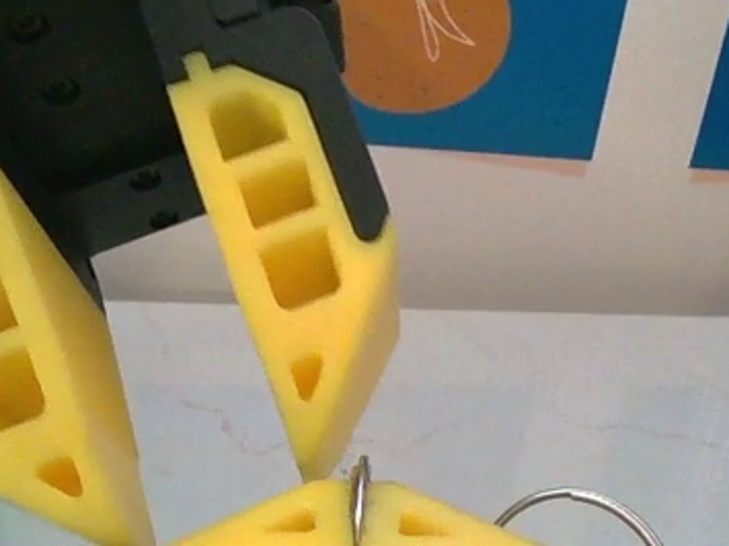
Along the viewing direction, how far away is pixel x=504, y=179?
About 0.754 m.

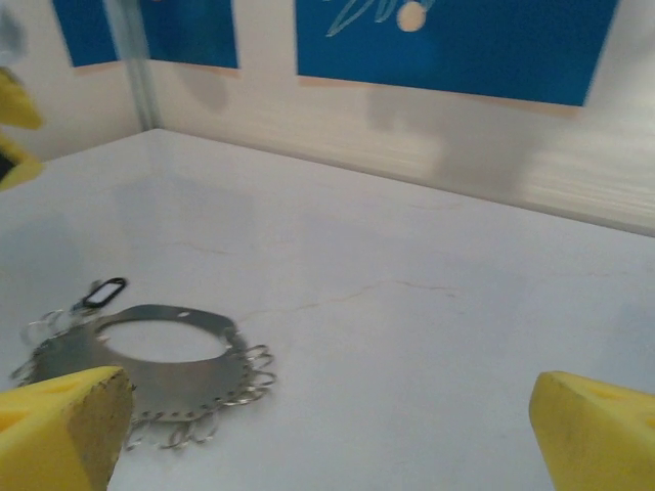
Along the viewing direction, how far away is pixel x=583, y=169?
About 0.503 m.

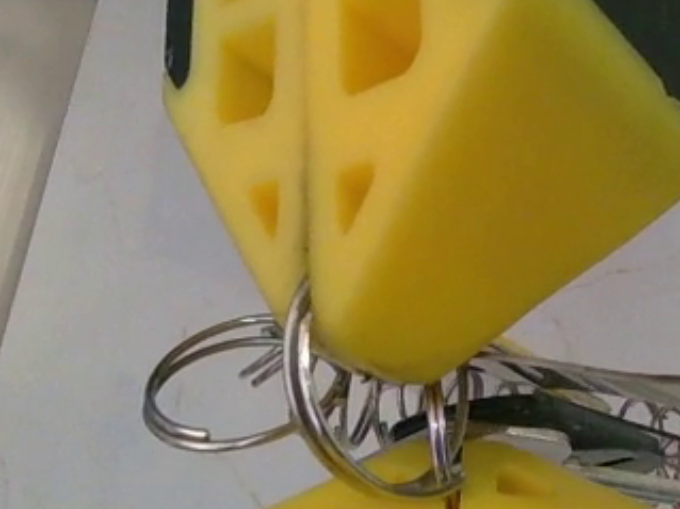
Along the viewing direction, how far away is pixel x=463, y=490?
About 0.080 m.

